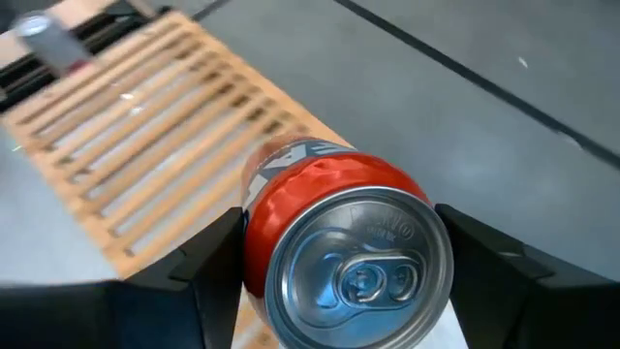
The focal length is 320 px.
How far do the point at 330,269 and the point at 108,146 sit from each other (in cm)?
35.6

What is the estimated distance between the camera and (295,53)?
1.63 m

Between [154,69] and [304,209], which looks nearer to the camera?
[304,209]

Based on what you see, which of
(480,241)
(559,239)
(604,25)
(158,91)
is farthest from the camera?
(604,25)

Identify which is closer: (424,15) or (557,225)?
(557,225)

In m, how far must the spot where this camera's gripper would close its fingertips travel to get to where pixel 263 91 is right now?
0.30

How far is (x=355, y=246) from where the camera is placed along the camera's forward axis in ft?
0.28

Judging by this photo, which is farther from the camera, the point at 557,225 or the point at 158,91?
the point at 557,225

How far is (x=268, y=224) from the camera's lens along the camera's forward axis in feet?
0.28

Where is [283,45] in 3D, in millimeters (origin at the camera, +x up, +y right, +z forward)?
(685, -135, 1654)

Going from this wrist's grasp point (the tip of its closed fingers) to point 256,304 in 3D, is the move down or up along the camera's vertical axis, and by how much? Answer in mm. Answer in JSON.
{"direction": "down", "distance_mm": 18}

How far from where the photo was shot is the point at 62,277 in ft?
1.49

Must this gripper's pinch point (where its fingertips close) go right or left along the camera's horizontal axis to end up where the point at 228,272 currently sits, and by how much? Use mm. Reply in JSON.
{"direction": "left", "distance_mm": 31}

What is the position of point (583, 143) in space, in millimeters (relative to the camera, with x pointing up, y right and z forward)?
(139, 1231, 1392)

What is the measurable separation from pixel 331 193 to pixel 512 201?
1458 mm

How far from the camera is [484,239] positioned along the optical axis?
0.08m

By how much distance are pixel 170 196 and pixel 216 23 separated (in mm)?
1690

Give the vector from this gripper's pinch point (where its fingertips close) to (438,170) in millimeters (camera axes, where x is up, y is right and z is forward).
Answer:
(40, 546, 1240)

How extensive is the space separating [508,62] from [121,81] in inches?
70.83

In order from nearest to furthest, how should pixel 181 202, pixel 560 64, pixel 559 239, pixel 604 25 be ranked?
pixel 181 202, pixel 559 239, pixel 560 64, pixel 604 25

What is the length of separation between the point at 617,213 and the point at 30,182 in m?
1.84

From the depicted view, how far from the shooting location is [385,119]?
1.46m

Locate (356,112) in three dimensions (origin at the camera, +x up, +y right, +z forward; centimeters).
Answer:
(29.2, 22.1, 147.7)

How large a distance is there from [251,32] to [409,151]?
3.468 ft

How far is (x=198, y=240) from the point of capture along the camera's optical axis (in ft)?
0.26

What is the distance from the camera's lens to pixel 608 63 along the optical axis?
5.209 feet

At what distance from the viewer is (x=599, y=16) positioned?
1.74 meters
